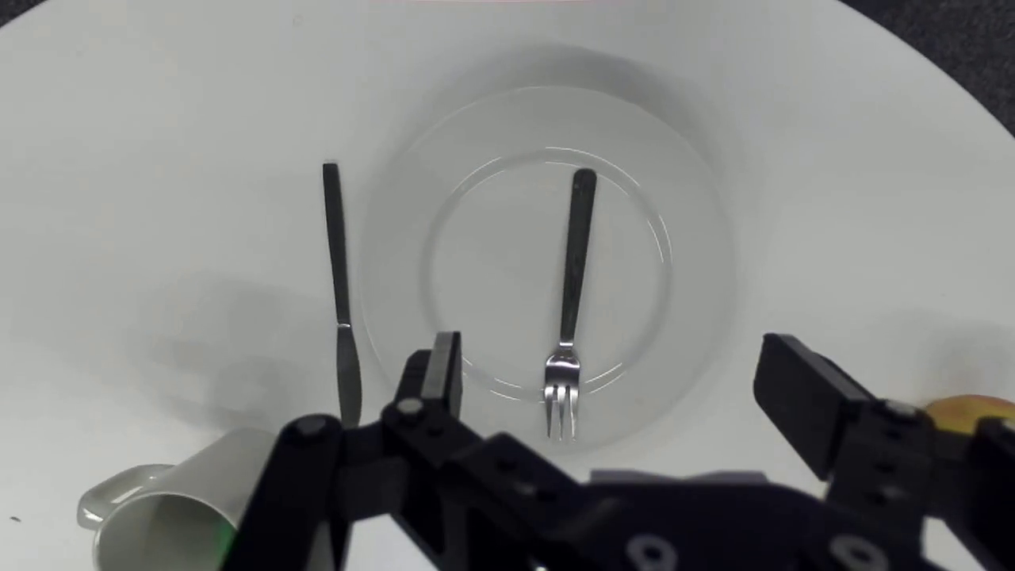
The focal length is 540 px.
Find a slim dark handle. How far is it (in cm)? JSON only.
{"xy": [583, 185], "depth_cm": 37.1}
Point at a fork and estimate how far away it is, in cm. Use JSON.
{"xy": [561, 381], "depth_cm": 39.0}
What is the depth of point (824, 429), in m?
0.127
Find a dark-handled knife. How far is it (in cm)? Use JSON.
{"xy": [350, 385], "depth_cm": 40.2}
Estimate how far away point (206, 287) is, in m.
0.387
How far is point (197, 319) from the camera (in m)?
0.390
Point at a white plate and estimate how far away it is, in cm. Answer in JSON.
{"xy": [466, 215], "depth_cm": 37.3}
